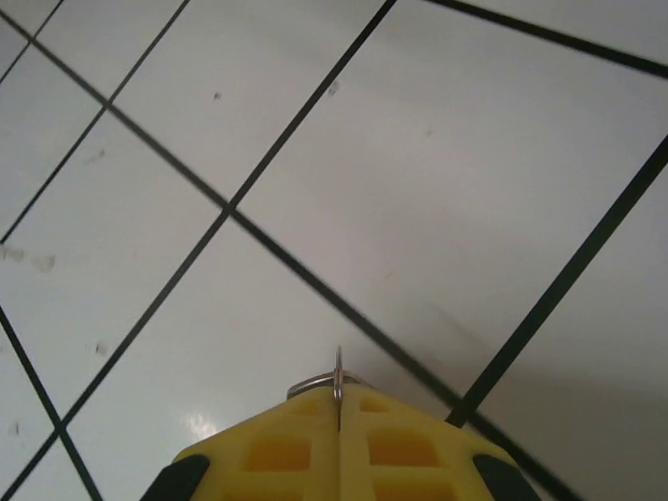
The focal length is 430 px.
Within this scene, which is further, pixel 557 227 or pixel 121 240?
pixel 121 240

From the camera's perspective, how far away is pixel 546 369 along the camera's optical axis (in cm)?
10.1

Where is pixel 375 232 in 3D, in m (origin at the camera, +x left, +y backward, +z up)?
(-0.012, -0.128, 0.005)

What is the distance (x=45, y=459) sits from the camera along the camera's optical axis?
0.150m

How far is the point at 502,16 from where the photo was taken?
13.3cm

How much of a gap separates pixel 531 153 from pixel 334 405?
0.284 feet

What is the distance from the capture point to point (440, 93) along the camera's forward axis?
0.133 m

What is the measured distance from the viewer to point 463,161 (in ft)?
0.407

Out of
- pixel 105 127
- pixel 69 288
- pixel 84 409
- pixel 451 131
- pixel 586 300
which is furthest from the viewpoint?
pixel 105 127

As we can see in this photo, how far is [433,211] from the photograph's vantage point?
0.403 feet

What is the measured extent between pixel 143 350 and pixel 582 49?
16.7cm

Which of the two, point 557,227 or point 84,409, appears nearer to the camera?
point 557,227

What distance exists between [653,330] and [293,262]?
95 millimetres

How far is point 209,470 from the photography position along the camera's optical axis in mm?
60

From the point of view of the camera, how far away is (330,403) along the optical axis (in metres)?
0.081

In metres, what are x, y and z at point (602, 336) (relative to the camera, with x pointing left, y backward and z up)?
(-0.062, -0.098, -0.020)

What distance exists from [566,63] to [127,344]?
0.550 ft

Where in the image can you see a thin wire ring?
[338, 370]
